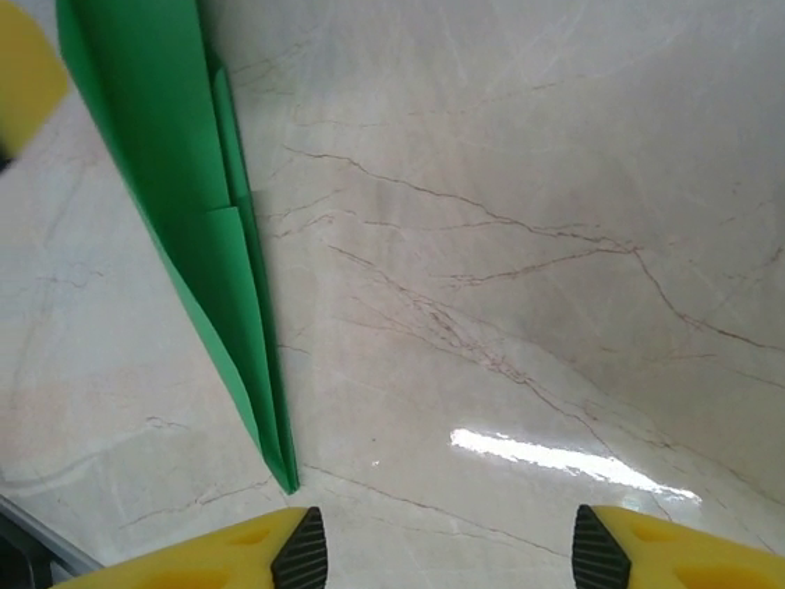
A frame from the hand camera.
Operator question: how far should I jog the arm left/right and up/down to center on the paper plane at pixel (169, 173)? Measure in inches. A rough figure will do. Format: JSON Use signs: + is right and up.
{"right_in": -3, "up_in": 2}

How far is the paper plane at pixel (169, 173) from where the picture was taken? Measure in inches. A rough figure will do. Format: JSON
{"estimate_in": 7}

